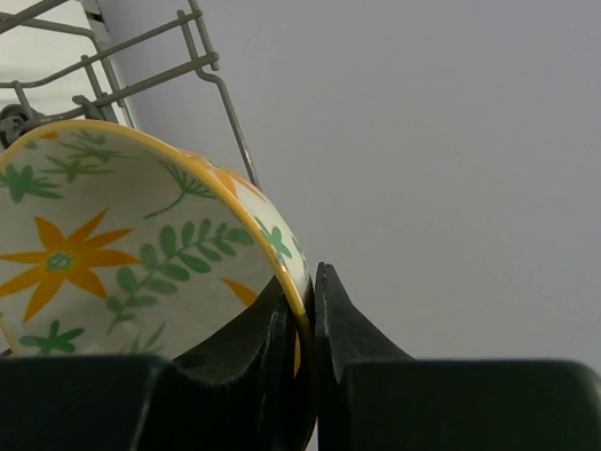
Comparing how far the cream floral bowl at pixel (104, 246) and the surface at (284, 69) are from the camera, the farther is the surface at (284, 69).
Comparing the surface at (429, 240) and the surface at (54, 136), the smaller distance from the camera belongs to the surface at (54, 136).
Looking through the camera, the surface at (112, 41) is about 47.3 centimetres away.
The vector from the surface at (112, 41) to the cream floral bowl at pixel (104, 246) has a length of 38.6 centimetres.
